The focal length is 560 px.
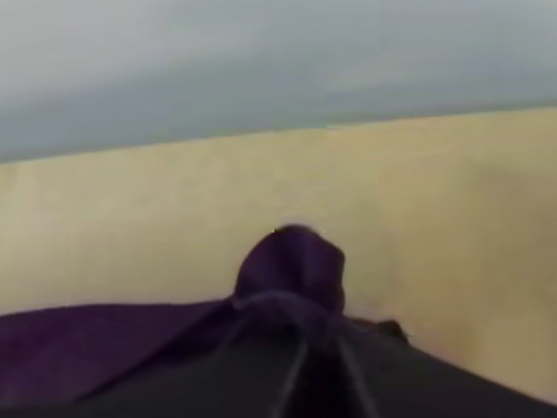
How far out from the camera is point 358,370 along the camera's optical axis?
7.0 centimetres

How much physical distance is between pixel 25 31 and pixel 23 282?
0.482 feet

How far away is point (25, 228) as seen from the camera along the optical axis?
0.310 metres

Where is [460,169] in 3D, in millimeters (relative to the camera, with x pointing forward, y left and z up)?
(280, -95, 20)

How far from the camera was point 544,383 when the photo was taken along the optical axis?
0.721ft

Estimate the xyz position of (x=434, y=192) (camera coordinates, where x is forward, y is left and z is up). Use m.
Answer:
(0.276, -0.079, 0.008)

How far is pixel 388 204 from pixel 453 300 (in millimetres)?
60

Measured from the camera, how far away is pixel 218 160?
0.309 metres

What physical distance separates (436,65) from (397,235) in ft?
0.429

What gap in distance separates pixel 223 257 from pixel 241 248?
0.034ft

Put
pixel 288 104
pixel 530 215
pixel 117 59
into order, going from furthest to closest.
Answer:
pixel 288 104, pixel 117 59, pixel 530 215

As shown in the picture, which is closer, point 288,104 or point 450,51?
point 450,51

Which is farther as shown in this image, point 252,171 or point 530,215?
point 252,171

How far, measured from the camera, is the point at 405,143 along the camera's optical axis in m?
0.294

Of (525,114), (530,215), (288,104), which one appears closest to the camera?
(530,215)

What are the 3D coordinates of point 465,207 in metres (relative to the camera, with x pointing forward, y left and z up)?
(0.269, -0.093, 0.000)

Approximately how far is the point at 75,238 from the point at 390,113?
21.9 centimetres

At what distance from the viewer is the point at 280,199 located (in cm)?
29.0

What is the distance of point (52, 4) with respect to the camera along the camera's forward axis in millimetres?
287

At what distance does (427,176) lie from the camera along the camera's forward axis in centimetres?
28.2

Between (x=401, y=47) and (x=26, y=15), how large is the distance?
228mm

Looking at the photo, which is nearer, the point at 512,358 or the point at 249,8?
the point at 512,358

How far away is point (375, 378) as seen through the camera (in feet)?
0.215
